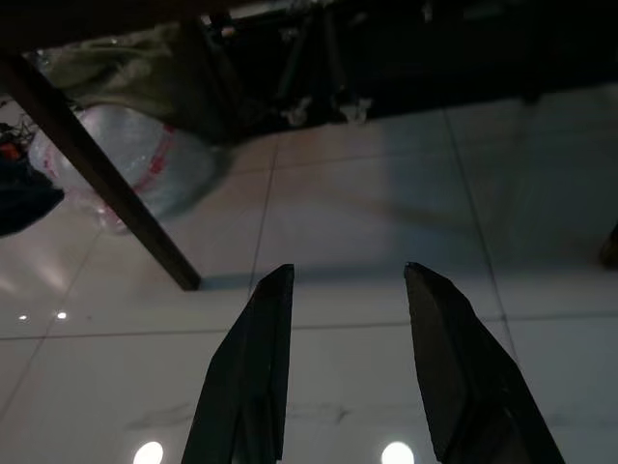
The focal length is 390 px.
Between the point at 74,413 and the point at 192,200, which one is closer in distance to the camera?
the point at 74,413

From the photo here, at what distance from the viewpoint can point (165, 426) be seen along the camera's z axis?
0.759 m

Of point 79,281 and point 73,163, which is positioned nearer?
point 73,163

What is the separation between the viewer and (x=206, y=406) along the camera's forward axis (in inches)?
2.70

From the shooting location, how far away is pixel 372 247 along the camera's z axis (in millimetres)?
910

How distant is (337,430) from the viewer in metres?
0.670

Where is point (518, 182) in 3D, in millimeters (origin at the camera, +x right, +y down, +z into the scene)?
(502, -109, 937)

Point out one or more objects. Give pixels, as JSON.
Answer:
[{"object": "clear plastic bag", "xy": [146, 159]}]

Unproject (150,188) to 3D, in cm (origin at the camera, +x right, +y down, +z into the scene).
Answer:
(-45.8, -11.5, 113.4)

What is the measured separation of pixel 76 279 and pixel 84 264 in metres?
0.054

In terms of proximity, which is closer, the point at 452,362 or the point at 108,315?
the point at 452,362

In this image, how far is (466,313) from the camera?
86mm

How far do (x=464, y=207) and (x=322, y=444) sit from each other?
0.603 m

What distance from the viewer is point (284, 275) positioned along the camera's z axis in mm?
95

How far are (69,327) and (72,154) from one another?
0.527 m

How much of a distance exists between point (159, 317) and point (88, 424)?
9.79 inches

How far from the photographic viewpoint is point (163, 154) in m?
1.115

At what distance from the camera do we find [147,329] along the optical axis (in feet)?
2.985
